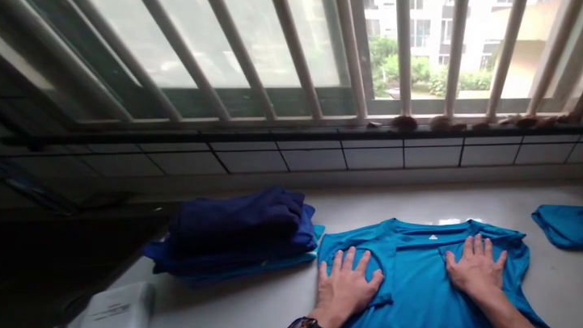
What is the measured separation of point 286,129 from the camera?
27.46 inches

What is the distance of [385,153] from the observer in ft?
2.106

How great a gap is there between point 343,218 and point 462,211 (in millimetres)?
296

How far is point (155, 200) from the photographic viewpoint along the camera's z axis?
0.836 metres

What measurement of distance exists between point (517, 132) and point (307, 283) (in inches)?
25.08

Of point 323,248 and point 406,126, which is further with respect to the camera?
point 406,126

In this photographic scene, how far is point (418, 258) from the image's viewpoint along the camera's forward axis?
15.34 inches

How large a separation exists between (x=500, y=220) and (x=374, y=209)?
311 mm

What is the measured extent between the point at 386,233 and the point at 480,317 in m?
0.268

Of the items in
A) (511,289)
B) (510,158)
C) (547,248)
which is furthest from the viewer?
(510,158)

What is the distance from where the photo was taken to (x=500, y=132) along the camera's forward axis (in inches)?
20.61

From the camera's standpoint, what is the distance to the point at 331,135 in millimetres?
660

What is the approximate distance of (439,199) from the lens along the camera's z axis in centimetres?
56.7

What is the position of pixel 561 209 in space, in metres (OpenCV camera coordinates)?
(0.543, 0.097, 0.369)

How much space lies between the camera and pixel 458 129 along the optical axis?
553 millimetres

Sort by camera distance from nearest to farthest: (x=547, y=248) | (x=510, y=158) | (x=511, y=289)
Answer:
1. (x=511, y=289)
2. (x=547, y=248)
3. (x=510, y=158)

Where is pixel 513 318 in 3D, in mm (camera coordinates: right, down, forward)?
(245, 241, 192)

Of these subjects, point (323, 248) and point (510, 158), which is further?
point (510, 158)

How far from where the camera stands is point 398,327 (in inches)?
11.04

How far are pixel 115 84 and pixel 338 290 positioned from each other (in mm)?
684

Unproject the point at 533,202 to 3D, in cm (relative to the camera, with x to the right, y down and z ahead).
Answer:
(54.8, 8.9, 45.2)

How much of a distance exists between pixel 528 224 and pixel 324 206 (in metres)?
0.502
